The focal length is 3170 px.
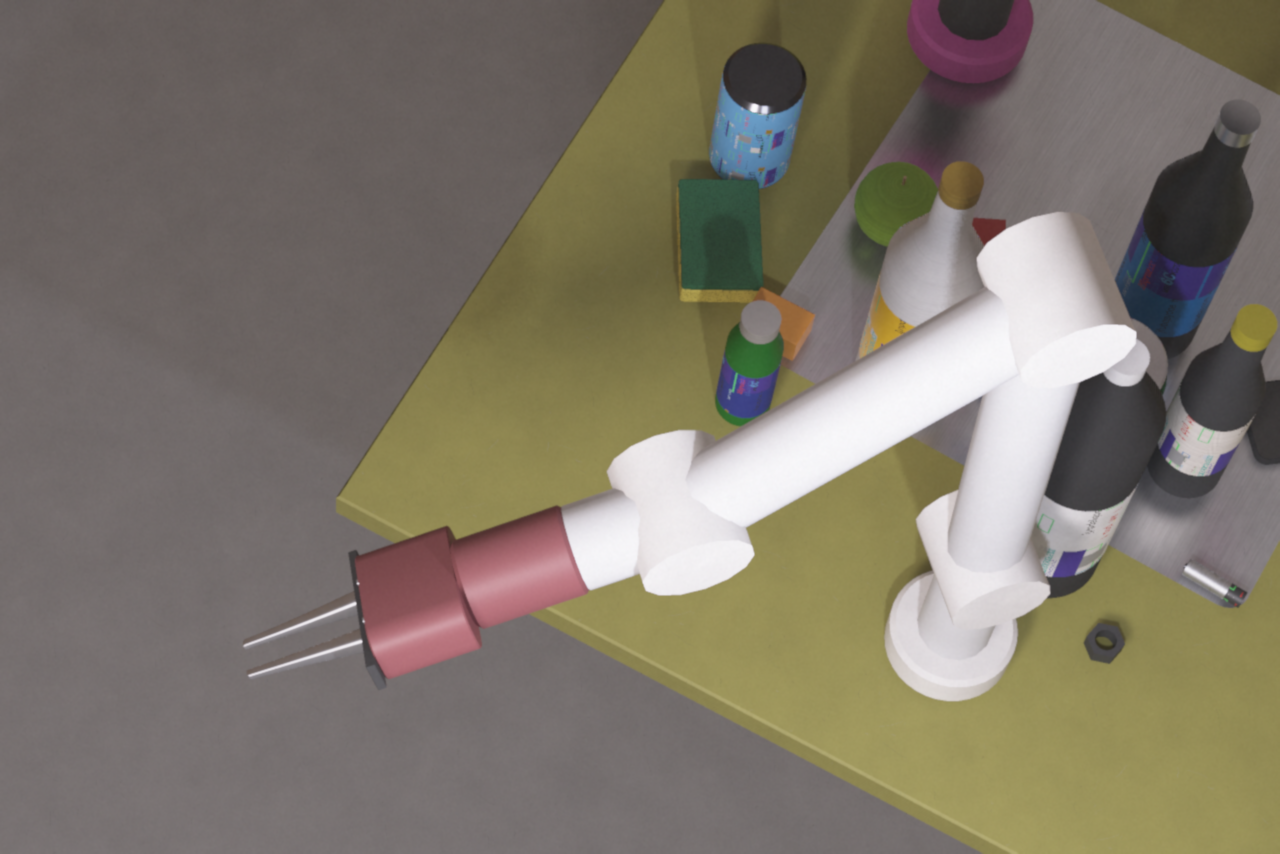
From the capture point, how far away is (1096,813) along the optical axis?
234.4 centimetres

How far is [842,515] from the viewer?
2440 millimetres

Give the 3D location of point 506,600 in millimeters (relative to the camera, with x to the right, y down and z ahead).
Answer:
(-84, 109, 1995)

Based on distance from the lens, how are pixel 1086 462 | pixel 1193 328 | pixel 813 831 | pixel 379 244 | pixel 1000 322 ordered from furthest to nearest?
pixel 379 244 > pixel 813 831 > pixel 1193 328 > pixel 1086 462 > pixel 1000 322

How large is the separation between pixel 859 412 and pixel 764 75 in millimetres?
601

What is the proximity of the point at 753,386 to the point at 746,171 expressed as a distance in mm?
217

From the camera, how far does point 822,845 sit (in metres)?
3.287

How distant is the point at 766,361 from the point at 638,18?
1426mm

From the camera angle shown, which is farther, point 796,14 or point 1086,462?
point 796,14

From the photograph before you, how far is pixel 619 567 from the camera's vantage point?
1995 mm

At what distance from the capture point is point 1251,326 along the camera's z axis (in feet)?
7.461

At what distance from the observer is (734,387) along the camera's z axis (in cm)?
241.7

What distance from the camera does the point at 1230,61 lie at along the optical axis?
8.718 ft

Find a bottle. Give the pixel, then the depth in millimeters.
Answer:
[750,364], 2380 millimeters

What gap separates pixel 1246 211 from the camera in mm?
2356

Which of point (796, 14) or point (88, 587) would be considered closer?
point (796, 14)

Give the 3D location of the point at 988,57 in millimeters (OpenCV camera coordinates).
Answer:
(286, -303, 2599)

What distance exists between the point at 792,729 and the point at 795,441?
1.515 feet
